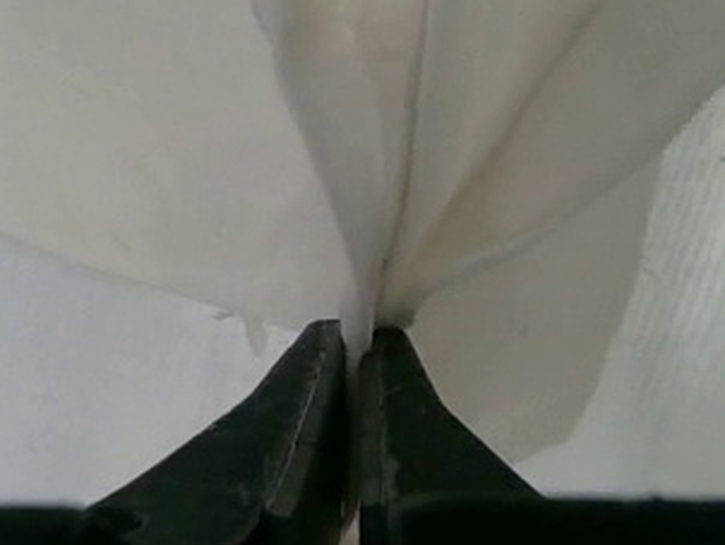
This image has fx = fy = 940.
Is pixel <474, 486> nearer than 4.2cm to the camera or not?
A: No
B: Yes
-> A: No
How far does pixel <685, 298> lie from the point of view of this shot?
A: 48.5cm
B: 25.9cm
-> B: 25.9cm
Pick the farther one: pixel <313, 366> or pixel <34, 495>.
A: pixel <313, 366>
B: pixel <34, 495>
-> B: pixel <34, 495>
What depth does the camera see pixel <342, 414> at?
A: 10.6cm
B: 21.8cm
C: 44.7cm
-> A: 10.6cm
